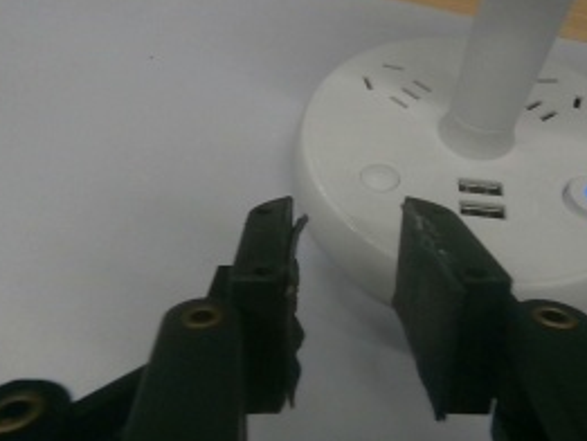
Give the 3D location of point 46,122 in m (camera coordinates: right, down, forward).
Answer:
(-0.106, -0.042, 0.210)

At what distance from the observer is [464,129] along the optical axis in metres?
0.15

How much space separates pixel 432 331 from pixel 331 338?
6.9cm

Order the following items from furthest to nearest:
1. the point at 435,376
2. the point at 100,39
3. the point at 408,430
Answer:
the point at 100,39 > the point at 408,430 > the point at 435,376

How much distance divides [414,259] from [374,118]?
84mm

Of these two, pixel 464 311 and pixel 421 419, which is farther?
pixel 421 419

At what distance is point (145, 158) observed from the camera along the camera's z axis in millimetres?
196

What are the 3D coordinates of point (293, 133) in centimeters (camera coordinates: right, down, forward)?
(0.0, -3.6, 20.4)

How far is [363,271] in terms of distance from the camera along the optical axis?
0.15m

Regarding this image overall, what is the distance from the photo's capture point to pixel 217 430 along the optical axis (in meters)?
0.05

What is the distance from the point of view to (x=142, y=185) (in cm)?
18.8

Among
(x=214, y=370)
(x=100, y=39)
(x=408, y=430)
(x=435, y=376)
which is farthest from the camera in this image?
(x=100, y=39)

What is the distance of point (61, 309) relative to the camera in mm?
157

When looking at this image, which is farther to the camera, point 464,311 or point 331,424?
point 331,424

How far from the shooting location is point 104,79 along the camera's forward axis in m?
0.23

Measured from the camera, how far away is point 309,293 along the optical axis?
0.524ft

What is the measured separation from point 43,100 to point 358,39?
0.15 meters

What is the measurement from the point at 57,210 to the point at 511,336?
0.16 meters

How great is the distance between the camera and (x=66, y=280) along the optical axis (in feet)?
0.54

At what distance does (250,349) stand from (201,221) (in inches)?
4.12

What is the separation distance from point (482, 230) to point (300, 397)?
70mm

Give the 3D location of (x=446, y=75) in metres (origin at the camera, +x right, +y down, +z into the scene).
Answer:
(0.056, -0.053, 0.178)

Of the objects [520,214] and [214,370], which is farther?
[520,214]
